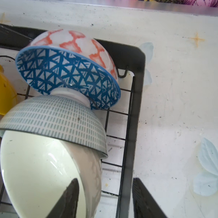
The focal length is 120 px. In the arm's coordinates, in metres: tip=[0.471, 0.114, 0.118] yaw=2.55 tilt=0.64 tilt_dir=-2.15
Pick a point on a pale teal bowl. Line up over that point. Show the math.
Pale teal bowl: at (56, 116)
Going straight down, the gripper lands at: (105, 161)
Error right in the image ≈ -0.038 m
Error up in the image ≈ 0.049 m
Image right, in the arm's axes = (cos(yaw), sin(yaw)) = (cos(2.55), sin(2.55)) = (-0.830, 0.558)
Image up, in the arm's axes = (-sin(yaw), cos(yaw)) = (-0.558, -0.830)
Move = error right * image right + error up * image up = -0.038 * (-0.830, 0.558) + 0.049 * (-0.558, -0.830) = (0.004, -0.062) m
Target = tip + move = (0.471, 0.114) + (0.004, -0.062) = (0.475, 0.052) m
Length of the move = sqrt(0.004^2 + (-0.062)^2) = 0.062 m
Lined up before moving (within 0.02 m)? 0.062 >= 0.02, so no
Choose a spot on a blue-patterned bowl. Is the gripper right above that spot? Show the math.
Blue-patterned bowl: at (67, 73)
Going straight down, the gripper lands at: (105, 161)
Error right in the image ≈ -0.056 m
Error up in the image ≈ 0.123 m
Image right, in the arm's axes = (cos(yaw), sin(yaw)) = (cos(2.55), sin(2.55)) = (-0.830, 0.558)
Image up, in the arm's axes = (-sin(yaw), cos(yaw)) = (-0.558, -0.830)
Move = error right * image right + error up * image up = -0.056 * (-0.830, 0.558) + 0.123 * (-0.558, -0.830) = (-0.022, -0.133) m
Target = tip + move = (0.471, 0.114) + (-0.022, -0.133) = (0.449, -0.019) m
Length of the move = sqrt((-0.022)^2 + (-0.133)^2) = 0.135 m
Lined up (within 0.02 m)? 0.135 >= 0.02, so no
